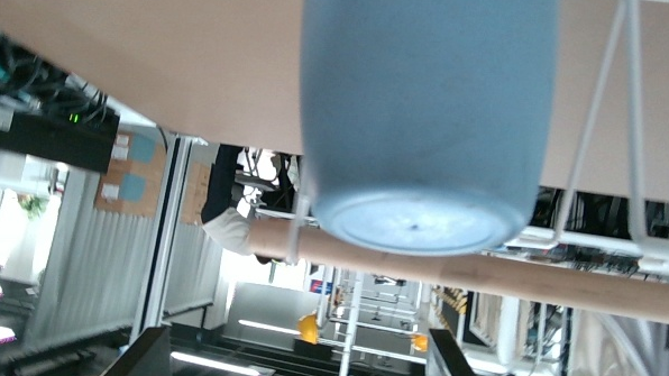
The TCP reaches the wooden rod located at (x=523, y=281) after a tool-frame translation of 79 mm right, 32 mm up and 11 mm back.
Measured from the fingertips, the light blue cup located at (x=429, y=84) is 112 mm away.
